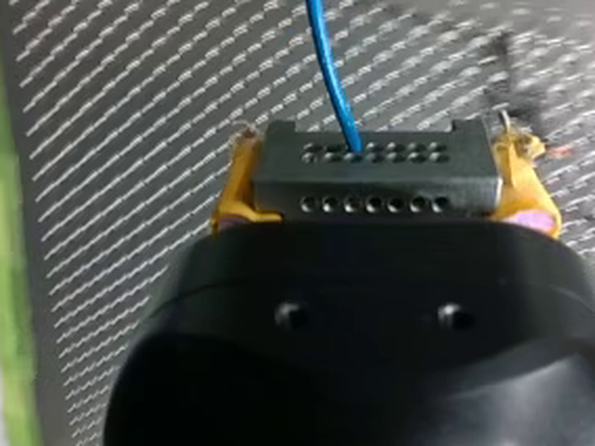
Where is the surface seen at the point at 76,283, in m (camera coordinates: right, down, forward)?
(-0.207, 0.058, 0.613)

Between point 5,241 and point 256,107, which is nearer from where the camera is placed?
point 256,107

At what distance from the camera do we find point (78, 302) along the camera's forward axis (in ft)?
2.053

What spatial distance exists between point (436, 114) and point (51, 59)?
0.969ft

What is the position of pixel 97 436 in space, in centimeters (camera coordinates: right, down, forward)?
(-22.5, 24.2, 72.9)

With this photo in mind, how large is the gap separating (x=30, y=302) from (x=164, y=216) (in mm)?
192

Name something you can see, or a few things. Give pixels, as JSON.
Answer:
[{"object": "grey connector", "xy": [371, 160]}]

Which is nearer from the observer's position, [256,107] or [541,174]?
[541,174]

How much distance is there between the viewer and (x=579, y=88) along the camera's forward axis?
412mm

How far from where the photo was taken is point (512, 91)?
0.423 meters

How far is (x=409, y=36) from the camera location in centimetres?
42.4

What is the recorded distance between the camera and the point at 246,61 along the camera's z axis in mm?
462

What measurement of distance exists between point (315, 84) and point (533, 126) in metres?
0.158

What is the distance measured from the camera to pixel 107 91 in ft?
1.648

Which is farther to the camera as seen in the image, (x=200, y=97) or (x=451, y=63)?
(x=200, y=97)

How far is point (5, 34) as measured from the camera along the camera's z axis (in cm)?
50.0

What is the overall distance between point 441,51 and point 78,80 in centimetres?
27.7

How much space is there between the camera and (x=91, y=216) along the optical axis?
1.865 ft
